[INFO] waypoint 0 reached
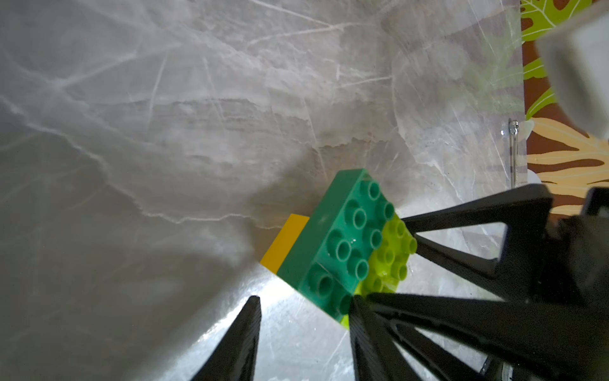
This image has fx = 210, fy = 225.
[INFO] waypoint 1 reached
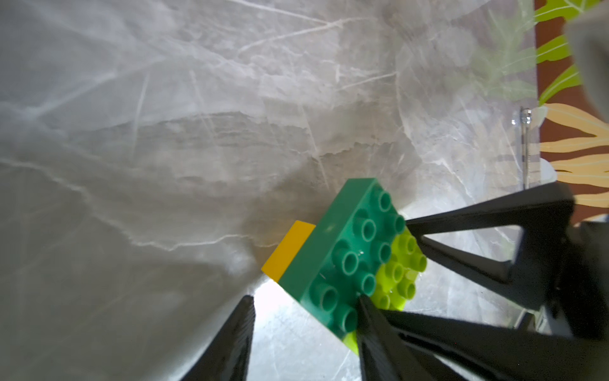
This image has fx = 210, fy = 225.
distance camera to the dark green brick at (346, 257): 8.8 centimetres
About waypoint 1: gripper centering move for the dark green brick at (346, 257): Right 1.8 centimetres, up 2.5 centimetres
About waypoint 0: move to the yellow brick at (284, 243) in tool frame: Left 1.0 centimetres, up 1.2 centimetres, forward 2.7 centimetres
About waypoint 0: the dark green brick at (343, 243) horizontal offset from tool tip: Right 1.8 centimetres
